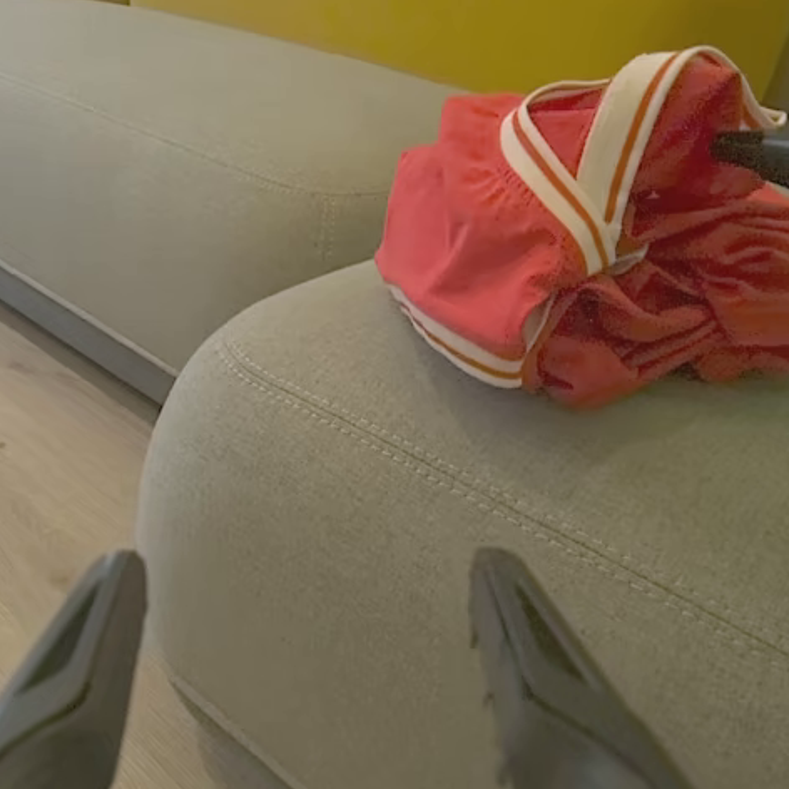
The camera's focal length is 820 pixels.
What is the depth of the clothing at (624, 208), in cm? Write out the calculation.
Actual size ≈ 12.5 cm
Opposite edges: (603, 80), (653, 380)
Size in pixels = √((653 - 603)² + (380 - 80)²) = 304 px
Distance = focal length × actual size / size in pixels = 820 × 12.5 / 304 = 33.7 cm
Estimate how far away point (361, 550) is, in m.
0.371
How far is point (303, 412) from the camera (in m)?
0.399
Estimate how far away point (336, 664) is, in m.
0.399
